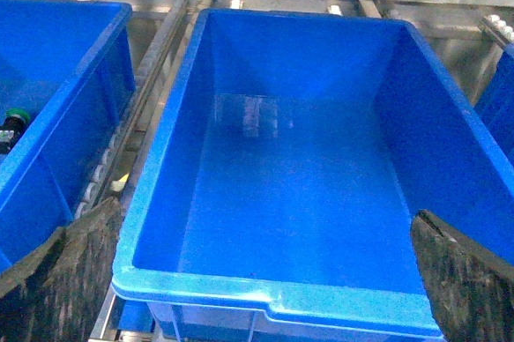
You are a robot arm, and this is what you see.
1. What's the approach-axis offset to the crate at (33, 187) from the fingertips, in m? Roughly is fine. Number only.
0.21
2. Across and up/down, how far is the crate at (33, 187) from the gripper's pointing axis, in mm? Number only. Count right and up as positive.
[-214, -158]
